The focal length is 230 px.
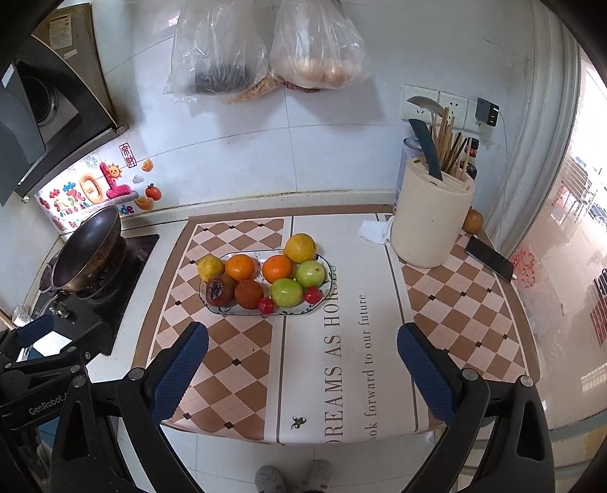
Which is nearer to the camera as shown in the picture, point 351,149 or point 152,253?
point 351,149

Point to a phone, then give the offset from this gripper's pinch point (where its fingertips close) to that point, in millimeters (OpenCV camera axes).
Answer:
(489, 259), offset (487, -33, 336)

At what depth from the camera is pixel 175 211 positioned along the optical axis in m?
0.656

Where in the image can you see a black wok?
[88, 248]

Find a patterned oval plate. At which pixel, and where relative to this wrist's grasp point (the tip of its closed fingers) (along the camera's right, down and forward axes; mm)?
(302,310), offset (0, 60, 296)

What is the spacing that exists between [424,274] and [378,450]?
3.039 feet

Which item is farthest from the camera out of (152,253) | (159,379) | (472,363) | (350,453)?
(350,453)

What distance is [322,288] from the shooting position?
45.5cm

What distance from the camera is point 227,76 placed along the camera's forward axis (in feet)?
0.984

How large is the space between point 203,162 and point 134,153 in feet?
0.749

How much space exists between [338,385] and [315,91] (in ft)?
1.834

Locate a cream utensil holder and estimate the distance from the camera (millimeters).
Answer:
(431, 220), 389 millimeters

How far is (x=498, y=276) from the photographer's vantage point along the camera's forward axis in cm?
43.9

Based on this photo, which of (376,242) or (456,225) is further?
(376,242)

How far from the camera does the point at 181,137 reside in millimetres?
481

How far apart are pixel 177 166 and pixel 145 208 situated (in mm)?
229

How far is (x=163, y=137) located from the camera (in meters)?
0.473

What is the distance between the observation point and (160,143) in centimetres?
48.4

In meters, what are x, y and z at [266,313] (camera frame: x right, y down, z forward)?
(-0.065, 0.101, 0.418)

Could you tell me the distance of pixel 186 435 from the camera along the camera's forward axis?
0.852m

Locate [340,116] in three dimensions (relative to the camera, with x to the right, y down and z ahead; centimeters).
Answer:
(8.7, -32.0, 45.9)

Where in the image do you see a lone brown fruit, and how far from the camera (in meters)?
(472, 221), 0.509 meters
